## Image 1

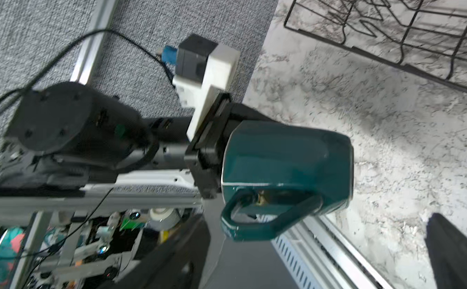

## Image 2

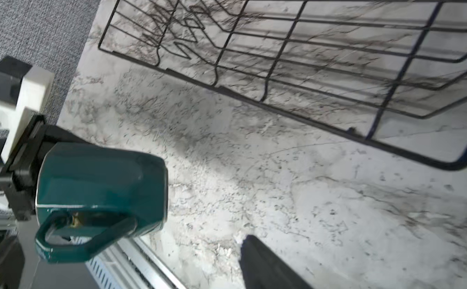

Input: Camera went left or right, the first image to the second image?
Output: Right
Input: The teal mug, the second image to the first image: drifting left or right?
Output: Right
